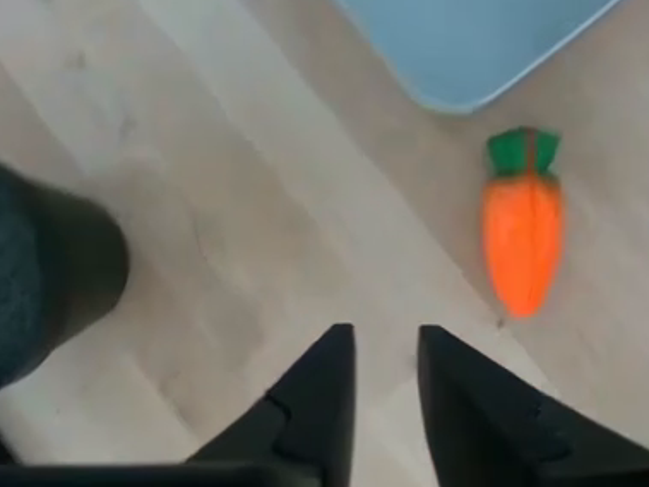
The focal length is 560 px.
How far away does point (273, 189) sit from the point where this was shot in inches? Digits only.
Answer: 12.5
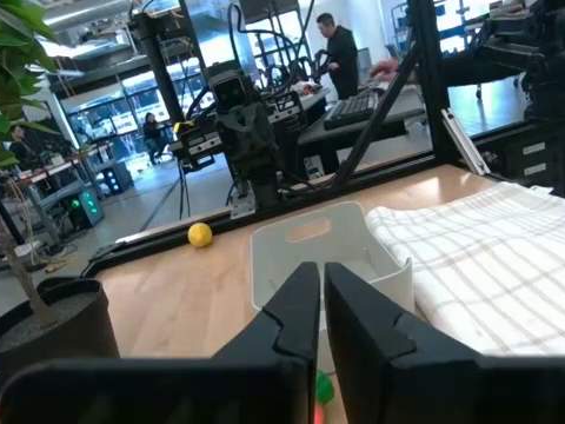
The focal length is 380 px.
How far away does point (539, 337) sit from the point where this was shot in inches? Digits only.
Answer: 11.1
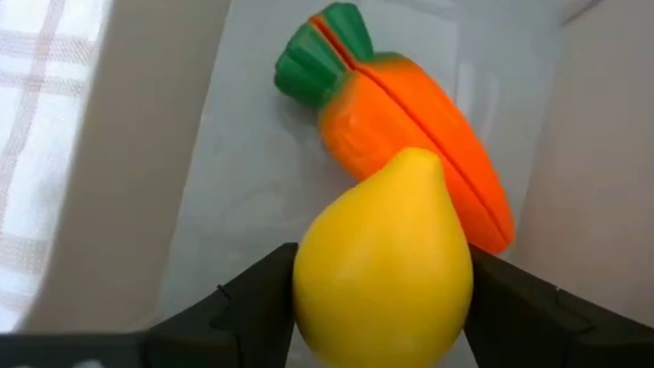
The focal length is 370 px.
How far away does point (249, 312) sit from the point where this was shot in inches? Digits only.
Answer: 2.5
